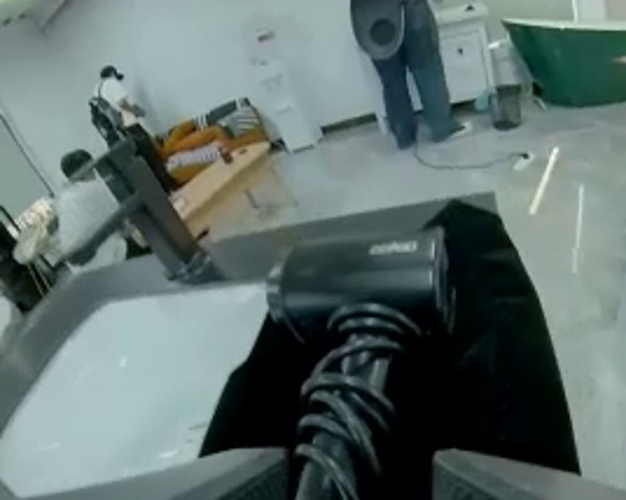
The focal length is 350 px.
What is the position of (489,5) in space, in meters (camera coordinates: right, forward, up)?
(1.440, 2.474, 2.142)

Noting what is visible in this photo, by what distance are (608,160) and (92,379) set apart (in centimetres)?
231.4

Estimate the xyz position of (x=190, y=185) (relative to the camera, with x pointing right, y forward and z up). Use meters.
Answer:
(-0.775, 2.185, 0.407)

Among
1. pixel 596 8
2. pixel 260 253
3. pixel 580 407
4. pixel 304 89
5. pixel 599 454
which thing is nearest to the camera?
pixel 260 253

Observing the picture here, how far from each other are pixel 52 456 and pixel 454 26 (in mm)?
2995

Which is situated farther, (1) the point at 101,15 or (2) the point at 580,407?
(1) the point at 101,15

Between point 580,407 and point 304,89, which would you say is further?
point 304,89

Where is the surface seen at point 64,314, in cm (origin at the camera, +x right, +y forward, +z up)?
(-46.7, 58.9, -11.1)

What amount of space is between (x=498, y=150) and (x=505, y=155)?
0.091 meters

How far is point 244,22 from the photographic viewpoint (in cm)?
315.3

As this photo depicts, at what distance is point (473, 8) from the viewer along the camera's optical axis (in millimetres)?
2172

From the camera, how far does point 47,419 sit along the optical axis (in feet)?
1.289

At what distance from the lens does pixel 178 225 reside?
47.3cm

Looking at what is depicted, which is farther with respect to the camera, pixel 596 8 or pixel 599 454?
pixel 596 8

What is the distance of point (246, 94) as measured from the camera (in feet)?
11.853

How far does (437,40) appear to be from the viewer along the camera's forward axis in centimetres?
207.4

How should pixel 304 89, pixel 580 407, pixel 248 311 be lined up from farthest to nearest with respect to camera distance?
pixel 304 89, pixel 580 407, pixel 248 311

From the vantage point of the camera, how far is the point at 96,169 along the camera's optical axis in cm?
39.3

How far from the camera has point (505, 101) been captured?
2.231 m

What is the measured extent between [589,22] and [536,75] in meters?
0.709

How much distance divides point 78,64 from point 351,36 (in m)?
3.464

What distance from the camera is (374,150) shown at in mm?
2729

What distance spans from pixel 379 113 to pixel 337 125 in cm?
72.2
